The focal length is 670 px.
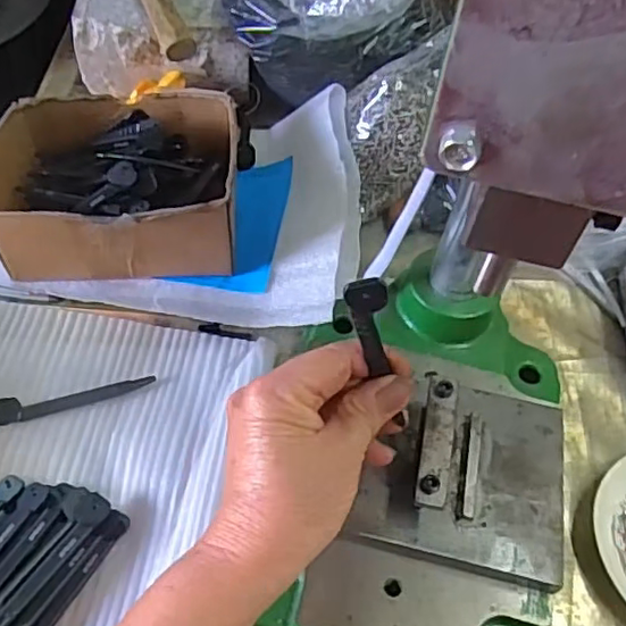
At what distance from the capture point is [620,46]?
0.502ft

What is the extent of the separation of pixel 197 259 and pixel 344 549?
0.21 metres

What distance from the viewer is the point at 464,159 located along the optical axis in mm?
182

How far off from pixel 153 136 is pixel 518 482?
0.33 meters

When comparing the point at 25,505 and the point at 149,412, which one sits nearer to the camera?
the point at 25,505

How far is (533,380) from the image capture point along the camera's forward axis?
0.42 meters

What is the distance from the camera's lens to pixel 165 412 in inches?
15.94

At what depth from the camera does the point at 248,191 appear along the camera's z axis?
51.7 centimetres

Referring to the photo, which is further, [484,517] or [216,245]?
[216,245]

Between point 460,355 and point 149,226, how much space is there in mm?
210

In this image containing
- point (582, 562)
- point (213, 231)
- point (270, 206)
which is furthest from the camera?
point (270, 206)

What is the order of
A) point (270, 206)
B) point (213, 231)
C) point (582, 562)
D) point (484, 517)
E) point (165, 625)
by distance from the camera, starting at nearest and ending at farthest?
1. point (165, 625)
2. point (484, 517)
3. point (582, 562)
4. point (213, 231)
5. point (270, 206)

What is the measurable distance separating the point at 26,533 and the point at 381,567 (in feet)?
0.62

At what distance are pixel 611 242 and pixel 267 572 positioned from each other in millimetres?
364

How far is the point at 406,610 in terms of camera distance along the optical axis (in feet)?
1.05

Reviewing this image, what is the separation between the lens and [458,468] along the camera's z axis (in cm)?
34.9

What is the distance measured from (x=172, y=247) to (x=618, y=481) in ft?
1.00

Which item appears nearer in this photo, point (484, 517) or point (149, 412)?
point (484, 517)

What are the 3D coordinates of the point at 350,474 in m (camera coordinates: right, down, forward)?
(0.015, 0.066, 0.274)

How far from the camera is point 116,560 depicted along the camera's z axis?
1.153 ft

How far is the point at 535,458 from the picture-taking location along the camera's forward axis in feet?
1.19

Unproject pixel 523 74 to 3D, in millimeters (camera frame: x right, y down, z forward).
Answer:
(50, -56, 164)

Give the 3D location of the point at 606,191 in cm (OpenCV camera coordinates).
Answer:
(7.7, -3.2, 18.2)
